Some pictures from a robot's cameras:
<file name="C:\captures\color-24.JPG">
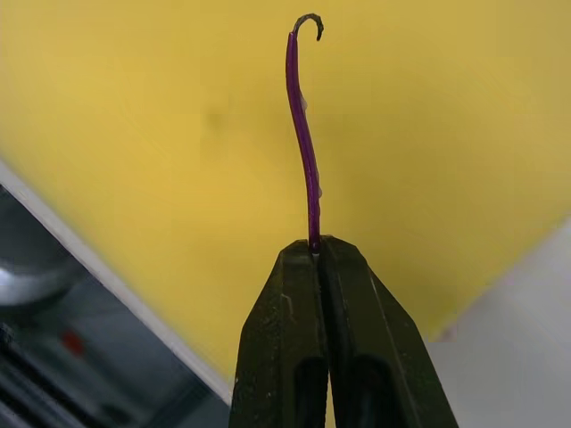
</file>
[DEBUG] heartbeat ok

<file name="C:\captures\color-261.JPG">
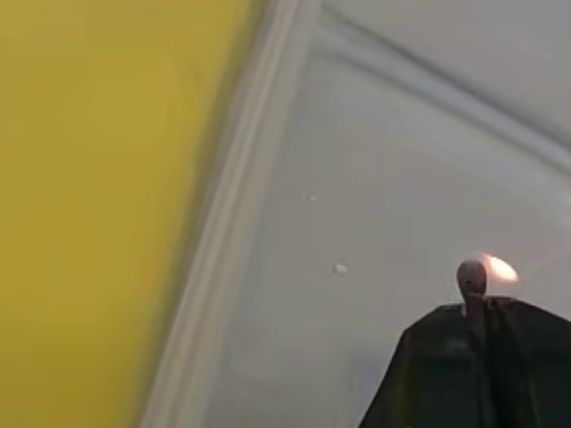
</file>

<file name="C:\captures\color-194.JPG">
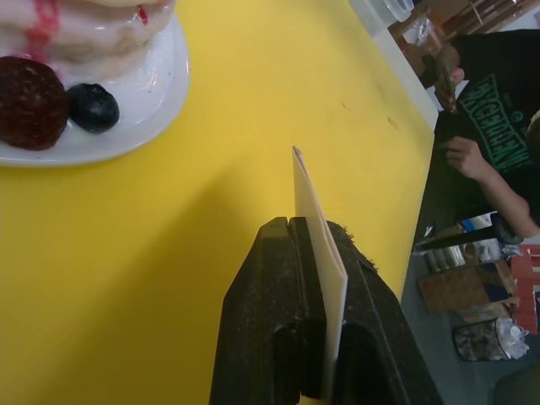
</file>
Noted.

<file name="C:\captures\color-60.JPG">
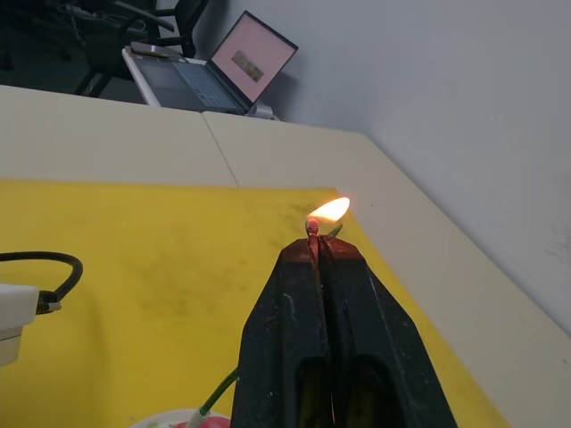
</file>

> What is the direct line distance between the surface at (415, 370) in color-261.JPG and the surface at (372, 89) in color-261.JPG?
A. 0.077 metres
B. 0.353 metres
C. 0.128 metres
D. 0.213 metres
C. 0.128 metres
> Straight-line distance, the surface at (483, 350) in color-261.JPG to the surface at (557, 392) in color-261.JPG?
0.013 metres.
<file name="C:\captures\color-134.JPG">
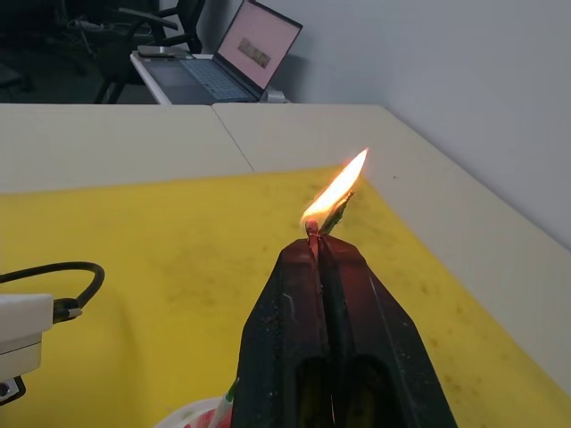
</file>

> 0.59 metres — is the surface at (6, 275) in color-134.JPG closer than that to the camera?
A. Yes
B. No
A. Yes
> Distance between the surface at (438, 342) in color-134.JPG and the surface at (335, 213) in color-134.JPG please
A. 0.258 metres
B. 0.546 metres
A. 0.258 metres
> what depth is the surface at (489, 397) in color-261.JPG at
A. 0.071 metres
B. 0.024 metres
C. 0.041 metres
A. 0.071 metres
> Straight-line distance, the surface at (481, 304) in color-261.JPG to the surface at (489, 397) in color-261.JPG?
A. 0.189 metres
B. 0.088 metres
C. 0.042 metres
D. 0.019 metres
D. 0.019 metres
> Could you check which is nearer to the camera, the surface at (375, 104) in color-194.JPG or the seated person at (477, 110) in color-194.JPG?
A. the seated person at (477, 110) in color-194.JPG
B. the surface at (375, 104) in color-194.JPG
B. the surface at (375, 104) in color-194.JPG
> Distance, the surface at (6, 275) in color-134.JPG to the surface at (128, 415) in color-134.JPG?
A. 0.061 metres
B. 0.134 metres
B. 0.134 metres
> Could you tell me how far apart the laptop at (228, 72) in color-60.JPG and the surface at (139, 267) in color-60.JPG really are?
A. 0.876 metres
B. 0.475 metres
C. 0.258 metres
A. 0.876 metres
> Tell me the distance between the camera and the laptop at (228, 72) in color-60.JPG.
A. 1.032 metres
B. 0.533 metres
A. 1.032 metres
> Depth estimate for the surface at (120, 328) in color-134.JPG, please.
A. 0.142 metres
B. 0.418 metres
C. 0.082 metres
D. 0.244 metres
D. 0.244 metres
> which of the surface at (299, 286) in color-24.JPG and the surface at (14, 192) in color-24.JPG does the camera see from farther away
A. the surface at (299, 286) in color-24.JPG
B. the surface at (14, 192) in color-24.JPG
B. the surface at (14, 192) in color-24.JPG
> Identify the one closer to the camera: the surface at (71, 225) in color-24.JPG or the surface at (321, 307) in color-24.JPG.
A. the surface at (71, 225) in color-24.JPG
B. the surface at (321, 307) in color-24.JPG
B. the surface at (321, 307) in color-24.JPG
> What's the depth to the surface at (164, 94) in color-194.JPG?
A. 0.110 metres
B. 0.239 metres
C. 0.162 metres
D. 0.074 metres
A. 0.110 metres
